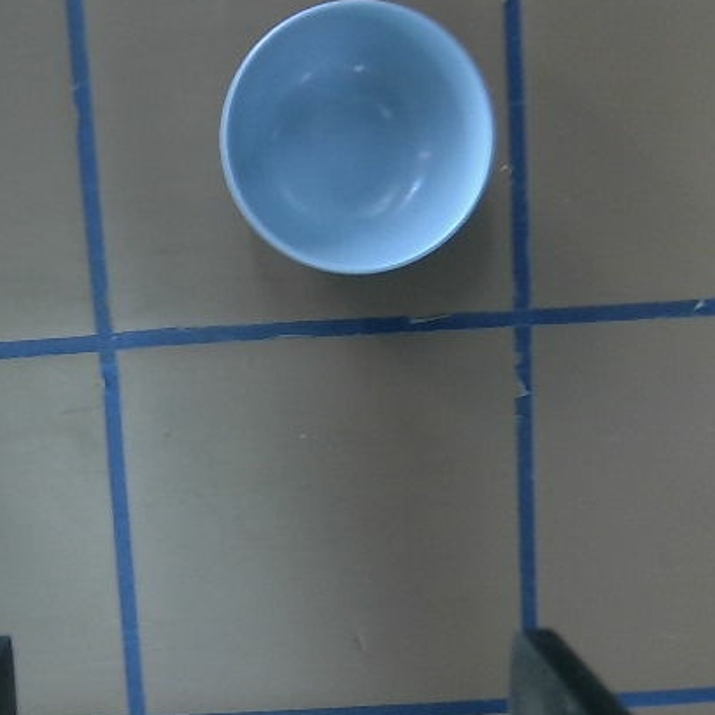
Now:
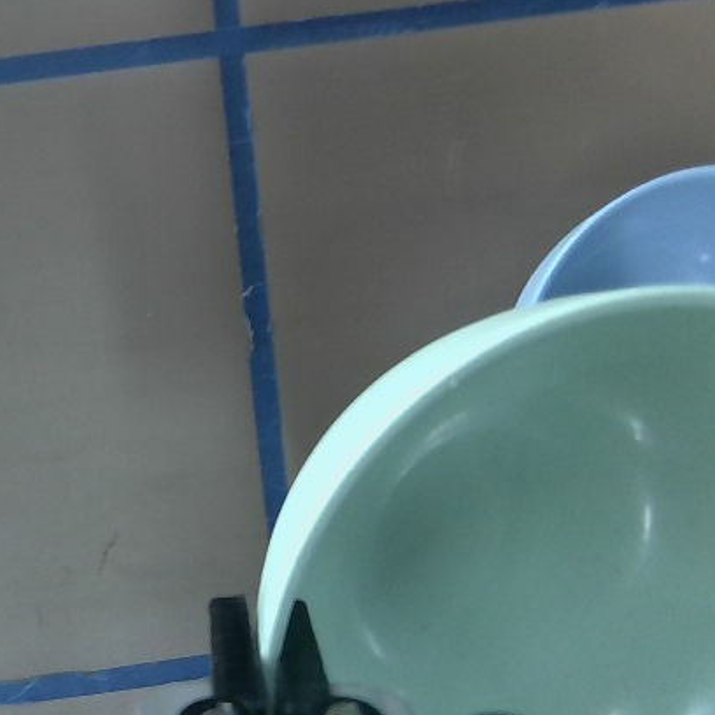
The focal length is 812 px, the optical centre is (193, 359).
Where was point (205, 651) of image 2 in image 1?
[46, 336]
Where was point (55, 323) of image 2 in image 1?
out of view
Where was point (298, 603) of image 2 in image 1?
on the gripper
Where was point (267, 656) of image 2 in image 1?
on the gripper
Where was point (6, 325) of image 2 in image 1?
out of view
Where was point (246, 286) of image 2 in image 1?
[79, 77]
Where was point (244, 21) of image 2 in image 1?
out of view
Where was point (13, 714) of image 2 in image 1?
out of view
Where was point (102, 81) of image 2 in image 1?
out of view
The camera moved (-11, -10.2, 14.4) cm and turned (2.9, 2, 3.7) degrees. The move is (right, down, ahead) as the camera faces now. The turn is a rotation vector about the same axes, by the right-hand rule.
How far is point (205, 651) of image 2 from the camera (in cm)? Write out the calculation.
Match in image 1: (46, 336)
Lens distortion: small
With the camera's turn undone = (46, 336) rotated by (-2.9, -2, -3.7) degrees = (17, 388)
Parallax in y = 388 − 651 = -263 px
Pixels from centre = 388 − 359 = 29 px
Depth = (focal length × move down − pixels from centre × move ahead) ÷ parallax = (812 × (-10.2) − 29 × 14.4) ÷ (-263) = (-8282.4 − 417.6) ÷ (-263) = -8700 ÷ (-263) = 33.1 cm
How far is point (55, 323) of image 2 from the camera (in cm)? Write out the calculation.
Match in image 1: out of view, so can't triangulate
Estimated depth ≈ 31.7 cm
